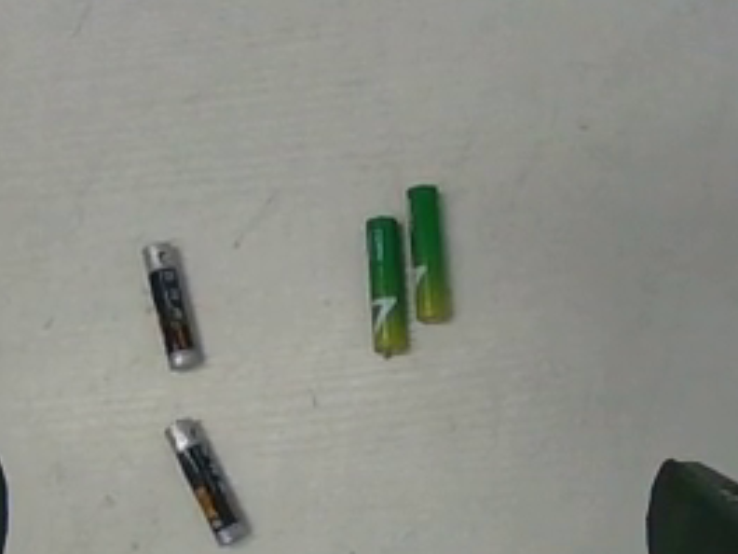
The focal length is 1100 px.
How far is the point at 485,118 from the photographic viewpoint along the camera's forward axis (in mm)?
363

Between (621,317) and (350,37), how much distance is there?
12.9 cm

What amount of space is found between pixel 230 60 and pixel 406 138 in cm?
6.8

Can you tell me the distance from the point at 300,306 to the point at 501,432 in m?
0.077

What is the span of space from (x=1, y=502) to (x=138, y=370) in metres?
0.220

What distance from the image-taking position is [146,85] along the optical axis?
0.384m

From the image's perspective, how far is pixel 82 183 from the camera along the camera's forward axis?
382 mm

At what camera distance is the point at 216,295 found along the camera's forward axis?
366 millimetres

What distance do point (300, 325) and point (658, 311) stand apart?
113 millimetres

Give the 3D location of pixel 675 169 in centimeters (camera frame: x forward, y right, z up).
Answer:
(35.0, 9.6, 3.3)

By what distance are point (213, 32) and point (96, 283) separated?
0.096m

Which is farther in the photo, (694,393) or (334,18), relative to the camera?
(334,18)

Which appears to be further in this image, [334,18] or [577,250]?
[334,18]

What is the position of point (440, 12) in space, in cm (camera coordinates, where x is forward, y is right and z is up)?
(37.2, 2.3, 8.7)

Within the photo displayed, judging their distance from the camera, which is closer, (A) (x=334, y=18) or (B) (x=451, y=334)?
(B) (x=451, y=334)

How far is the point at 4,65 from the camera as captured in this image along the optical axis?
395 mm

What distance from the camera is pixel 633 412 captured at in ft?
1.109

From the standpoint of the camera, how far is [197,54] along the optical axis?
1.258 ft

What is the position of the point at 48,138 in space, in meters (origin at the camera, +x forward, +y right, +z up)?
(0.387, -0.112, 0.048)

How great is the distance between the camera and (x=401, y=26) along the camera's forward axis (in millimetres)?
373

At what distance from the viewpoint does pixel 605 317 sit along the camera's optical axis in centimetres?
34.5
